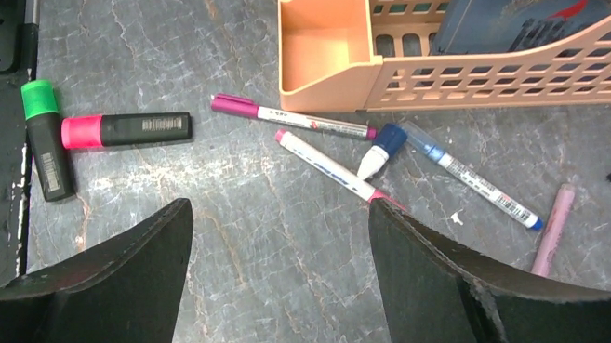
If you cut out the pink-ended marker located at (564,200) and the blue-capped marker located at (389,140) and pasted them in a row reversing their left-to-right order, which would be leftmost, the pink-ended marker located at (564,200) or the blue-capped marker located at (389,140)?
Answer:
The pink-ended marker
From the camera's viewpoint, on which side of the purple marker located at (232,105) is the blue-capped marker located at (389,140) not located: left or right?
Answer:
Left
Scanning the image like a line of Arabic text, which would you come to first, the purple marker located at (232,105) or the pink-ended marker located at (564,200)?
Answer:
The pink-ended marker
